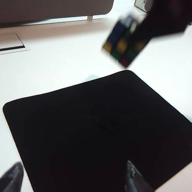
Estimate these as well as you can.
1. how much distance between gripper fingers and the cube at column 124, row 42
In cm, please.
24.0 cm
